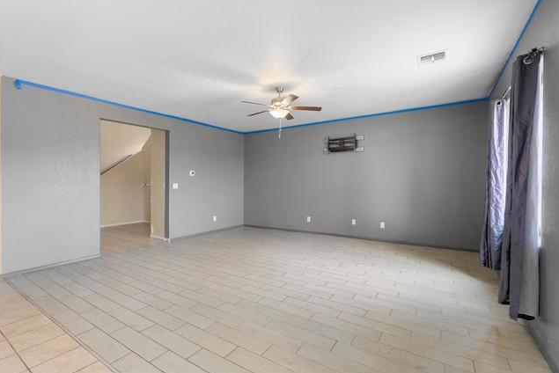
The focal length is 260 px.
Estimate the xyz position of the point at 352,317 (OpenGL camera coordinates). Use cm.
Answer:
(67, -120, -241)

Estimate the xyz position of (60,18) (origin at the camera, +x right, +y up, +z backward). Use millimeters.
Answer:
(-1821, 1394, -2193)

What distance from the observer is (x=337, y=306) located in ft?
8.58

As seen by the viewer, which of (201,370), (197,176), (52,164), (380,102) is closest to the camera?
(201,370)

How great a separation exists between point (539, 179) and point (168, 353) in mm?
2999

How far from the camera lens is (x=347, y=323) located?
2.30 metres

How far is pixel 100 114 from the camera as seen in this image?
4319mm

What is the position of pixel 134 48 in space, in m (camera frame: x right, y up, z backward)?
(-1.48, 1.40, -2.68)

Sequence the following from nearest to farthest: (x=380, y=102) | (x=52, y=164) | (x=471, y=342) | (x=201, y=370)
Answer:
(x=201, y=370) → (x=471, y=342) → (x=52, y=164) → (x=380, y=102)

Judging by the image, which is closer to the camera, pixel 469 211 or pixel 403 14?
pixel 403 14

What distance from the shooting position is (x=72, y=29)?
234 centimetres

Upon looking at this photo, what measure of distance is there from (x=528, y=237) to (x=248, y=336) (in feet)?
7.37

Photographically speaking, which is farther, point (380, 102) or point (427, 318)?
point (380, 102)

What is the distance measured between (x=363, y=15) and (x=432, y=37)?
842 millimetres

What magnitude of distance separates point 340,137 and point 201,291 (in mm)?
4270

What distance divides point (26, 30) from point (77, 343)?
270cm

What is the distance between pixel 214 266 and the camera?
12.7 ft

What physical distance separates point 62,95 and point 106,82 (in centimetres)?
94

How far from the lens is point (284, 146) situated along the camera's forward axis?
21.7 feet

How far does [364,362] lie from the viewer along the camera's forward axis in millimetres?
1806

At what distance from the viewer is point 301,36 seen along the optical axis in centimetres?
245

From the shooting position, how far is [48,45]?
8.56 feet

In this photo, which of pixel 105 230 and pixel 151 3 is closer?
pixel 151 3
